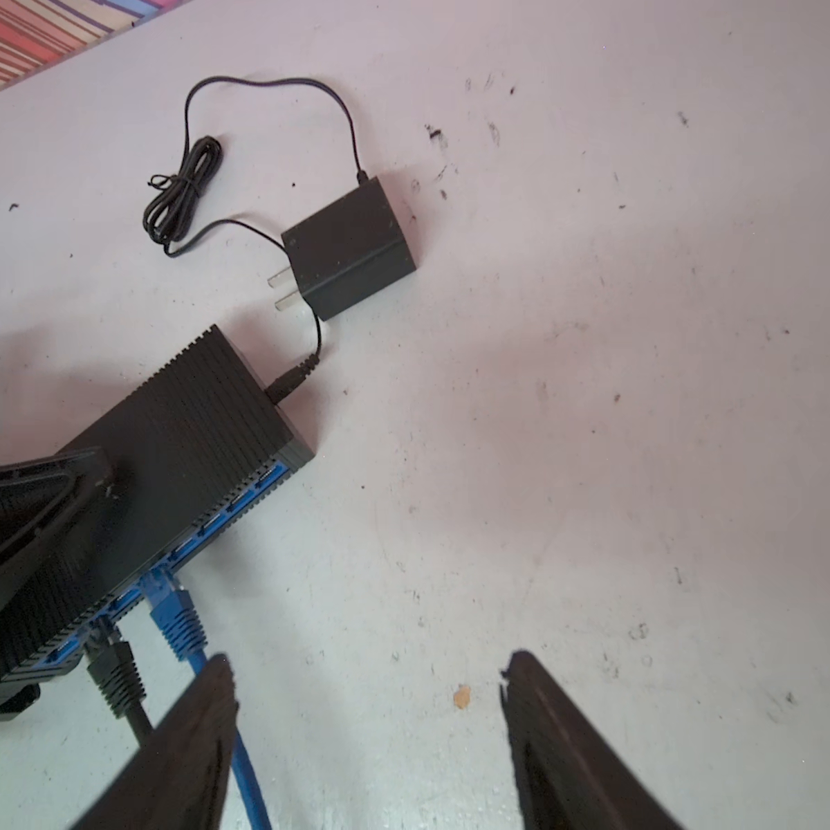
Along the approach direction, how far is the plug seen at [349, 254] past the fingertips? ~0.137m
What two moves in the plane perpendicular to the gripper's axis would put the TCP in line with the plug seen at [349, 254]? 0.004m to the left, 0.055m up
